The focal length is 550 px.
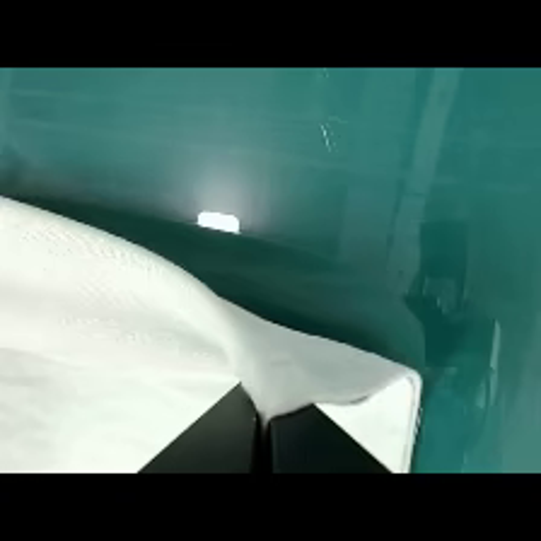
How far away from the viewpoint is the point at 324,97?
211 mm

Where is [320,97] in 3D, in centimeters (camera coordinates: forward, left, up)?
(21.1, -3.2, 7.7)

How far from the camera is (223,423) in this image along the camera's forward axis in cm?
12.8

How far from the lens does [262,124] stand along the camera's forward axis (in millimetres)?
218

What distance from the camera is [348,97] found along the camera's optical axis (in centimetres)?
20.9

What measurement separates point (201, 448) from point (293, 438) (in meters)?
0.020

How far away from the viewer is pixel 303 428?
12.5 centimetres

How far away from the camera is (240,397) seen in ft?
0.476

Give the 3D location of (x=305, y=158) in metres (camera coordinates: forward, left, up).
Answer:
(0.216, -0.028, 0.056)

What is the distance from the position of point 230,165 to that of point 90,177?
0.206 ft

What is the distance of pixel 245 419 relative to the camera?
0.430ft

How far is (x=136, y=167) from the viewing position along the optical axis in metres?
0.233

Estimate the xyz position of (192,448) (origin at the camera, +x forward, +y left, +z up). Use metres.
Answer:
(0.116, 0.009, -0.031)

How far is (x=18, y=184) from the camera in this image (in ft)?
0.816
